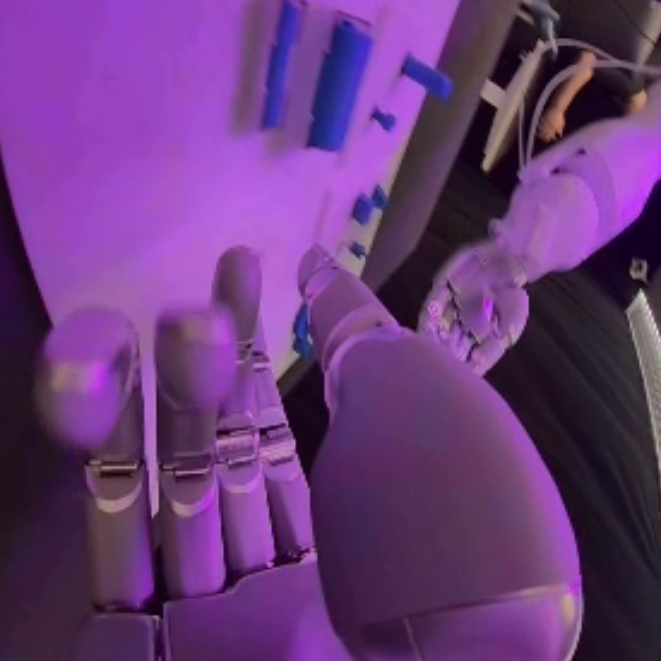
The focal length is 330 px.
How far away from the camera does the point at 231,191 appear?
0.173 meters

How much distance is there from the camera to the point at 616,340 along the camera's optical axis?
1776mm

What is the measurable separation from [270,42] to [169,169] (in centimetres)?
6.9

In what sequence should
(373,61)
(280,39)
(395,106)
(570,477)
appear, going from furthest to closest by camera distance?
(570,477), (395,106), (373,61), (280,39)

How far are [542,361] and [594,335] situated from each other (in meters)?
0.733

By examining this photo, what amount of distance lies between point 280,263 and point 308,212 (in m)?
0.041

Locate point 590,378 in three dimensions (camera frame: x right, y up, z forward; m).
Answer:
(1.432, -0.179, 1.452)

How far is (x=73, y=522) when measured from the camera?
16.5cm

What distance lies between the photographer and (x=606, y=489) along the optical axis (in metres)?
1.091

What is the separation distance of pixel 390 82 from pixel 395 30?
0.040 m

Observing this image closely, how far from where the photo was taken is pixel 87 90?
0.265ft

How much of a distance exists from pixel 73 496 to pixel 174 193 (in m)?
0.166

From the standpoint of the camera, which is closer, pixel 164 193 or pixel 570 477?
pixel 164 193

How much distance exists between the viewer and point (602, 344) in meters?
1.670

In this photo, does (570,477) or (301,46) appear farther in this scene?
(570,477)

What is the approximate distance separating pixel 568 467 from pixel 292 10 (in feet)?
5.036

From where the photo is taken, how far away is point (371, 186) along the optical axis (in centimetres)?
34.1

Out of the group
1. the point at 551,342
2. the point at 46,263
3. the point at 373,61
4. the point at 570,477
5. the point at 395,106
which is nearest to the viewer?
the point at 46,263

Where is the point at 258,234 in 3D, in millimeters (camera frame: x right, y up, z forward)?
(-49, 53, 218)

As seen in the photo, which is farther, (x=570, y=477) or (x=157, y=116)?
(x=570, y=477)

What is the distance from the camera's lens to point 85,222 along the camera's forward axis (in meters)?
0.104

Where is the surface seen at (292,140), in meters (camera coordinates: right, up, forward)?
(-0.024, 0.097, 0.195)

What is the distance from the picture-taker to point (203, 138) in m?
0.136
